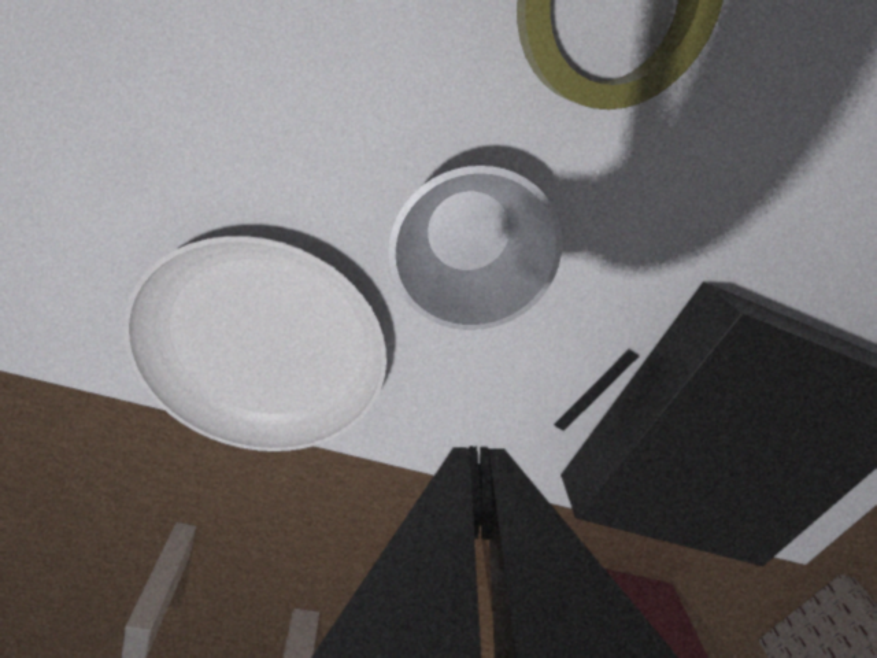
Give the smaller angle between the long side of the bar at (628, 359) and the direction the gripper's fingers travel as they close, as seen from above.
57°
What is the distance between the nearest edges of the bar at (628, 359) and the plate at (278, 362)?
0.16m
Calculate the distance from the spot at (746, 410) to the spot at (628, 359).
0.09m
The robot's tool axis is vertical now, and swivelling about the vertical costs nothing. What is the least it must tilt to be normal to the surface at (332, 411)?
34°
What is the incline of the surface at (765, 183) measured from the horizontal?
0°
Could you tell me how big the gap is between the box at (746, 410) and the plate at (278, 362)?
0.19m
